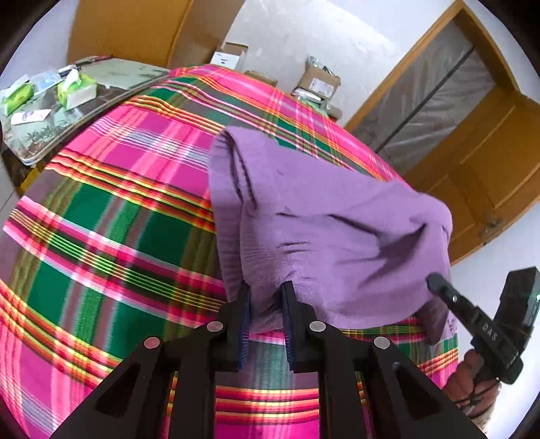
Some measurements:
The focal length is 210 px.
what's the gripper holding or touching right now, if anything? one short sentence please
its black fingertips seem to be touching the purple fabric.
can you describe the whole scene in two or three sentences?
a rumpled purple cloth lies on a surface covered with a bright plaid cloth in pink, green and black. black gripper parts come in from the bottom, and a hand is near another black mechanical part on the right. small boxes sit at the far edge, and a side table with green and white packets is at the upper left.
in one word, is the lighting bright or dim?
bright
For this image, determine the depth of the plaid cloth at (111, 236).
0.124 meters
Work out how far point (157, 209) is from the camera's viewpoint.
0.154 meters
How far is point (384, 88) from me, looking through this camera?
0.904 meters
Distance, point (315, 407) to the purple garment at (320, 230)?
0.161 meters
